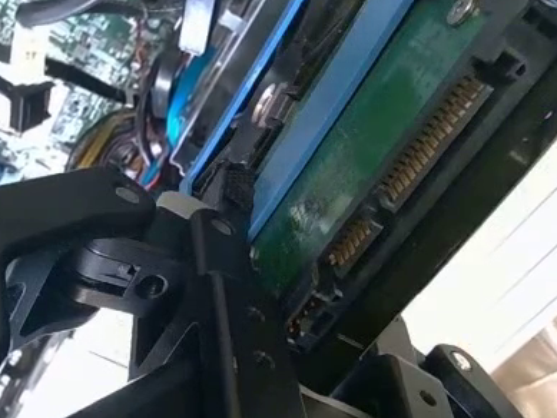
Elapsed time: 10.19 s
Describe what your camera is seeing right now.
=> I see a close-up of the inside of what looks like a computer, with black gripper fingers in front of a green circuit board with gold-coloured connector contacts, blue strips, and bundled wires over another board.
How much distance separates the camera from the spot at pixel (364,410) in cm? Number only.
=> 10.0
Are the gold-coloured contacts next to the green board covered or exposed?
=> Exposed.
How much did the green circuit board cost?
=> I can't tell its price from the photo.
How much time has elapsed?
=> 10.19 seconds have elapsed.
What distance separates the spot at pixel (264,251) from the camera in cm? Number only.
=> 12.7
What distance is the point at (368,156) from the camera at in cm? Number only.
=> 10.6
